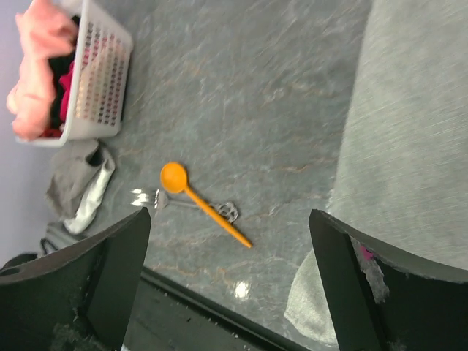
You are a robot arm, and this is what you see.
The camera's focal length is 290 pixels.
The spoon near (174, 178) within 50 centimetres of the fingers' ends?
yes
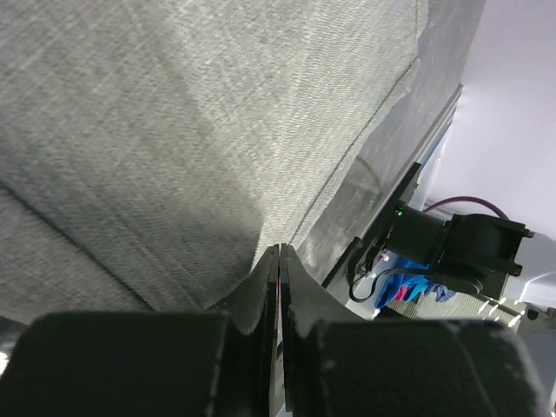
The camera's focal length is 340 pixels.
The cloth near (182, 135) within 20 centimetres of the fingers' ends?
yes
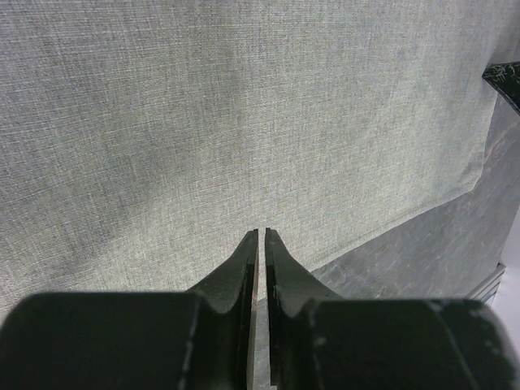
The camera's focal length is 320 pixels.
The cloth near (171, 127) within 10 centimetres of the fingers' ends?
yes
